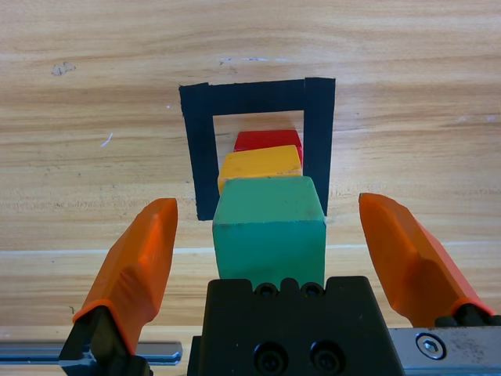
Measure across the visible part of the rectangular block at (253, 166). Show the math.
Physical size ≈ 4.1 cm
Edges: (219, 174), (298, 157)
Apparent size = √((298 − 219)² + (174 − 157)²) = 81 px
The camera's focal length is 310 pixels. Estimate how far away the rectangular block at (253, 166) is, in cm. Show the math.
Depth = focal length × physical size / apparent size = 310 × 4.1 / 81 = 15.7 cm
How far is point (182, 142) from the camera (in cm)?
22.1
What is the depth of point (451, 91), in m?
0.199
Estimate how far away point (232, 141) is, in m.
0.221
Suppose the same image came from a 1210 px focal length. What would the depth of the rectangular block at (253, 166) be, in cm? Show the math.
Depth = focal length × physical size / apparent size = 1210 × 4.1 / 81 = 61.2 cm
